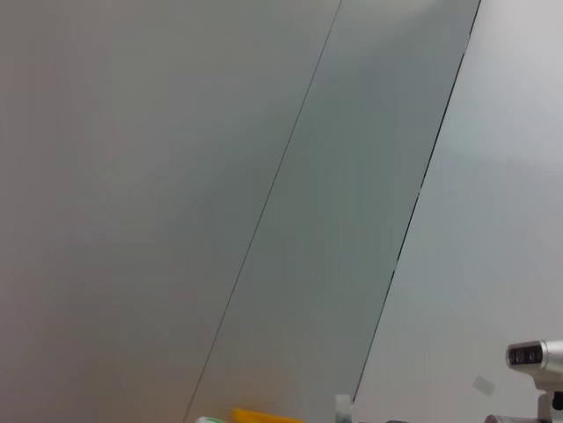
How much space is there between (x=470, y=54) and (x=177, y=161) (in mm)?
757

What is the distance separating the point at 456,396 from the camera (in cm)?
90.1

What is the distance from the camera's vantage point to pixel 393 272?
39.99 inches

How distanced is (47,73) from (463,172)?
78.4 centimetres

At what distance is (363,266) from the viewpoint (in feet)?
3.028

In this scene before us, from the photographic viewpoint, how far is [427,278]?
98.4cm

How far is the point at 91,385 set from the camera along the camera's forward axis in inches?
21.21

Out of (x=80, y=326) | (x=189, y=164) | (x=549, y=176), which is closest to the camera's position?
(x=80, y=326)

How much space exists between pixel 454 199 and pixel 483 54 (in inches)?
12.09

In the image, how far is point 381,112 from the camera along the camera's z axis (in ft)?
2.907

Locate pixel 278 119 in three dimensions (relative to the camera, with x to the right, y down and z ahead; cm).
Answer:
(0.5, -12.2, 69.3)

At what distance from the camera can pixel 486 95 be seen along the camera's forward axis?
104.3cm

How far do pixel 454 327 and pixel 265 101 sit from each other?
53.9 centimetres

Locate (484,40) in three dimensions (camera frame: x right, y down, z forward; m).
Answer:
(0.418, -0.344, 1.079)

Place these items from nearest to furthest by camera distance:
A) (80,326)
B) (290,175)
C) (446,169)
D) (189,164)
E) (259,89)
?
(80,326), (189,164), (259,89), (290,175), (446,169)

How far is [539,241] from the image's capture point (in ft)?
3.003

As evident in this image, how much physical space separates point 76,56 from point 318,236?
1.454ft

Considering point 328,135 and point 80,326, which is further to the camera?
point 328,135

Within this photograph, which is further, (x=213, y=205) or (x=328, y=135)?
(x=328, y=135)

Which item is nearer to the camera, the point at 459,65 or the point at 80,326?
the point at 80,326

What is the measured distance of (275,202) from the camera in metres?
0.715

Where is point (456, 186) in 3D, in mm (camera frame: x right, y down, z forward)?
(341, -51, 1013)

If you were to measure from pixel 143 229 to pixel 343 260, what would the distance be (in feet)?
1.318
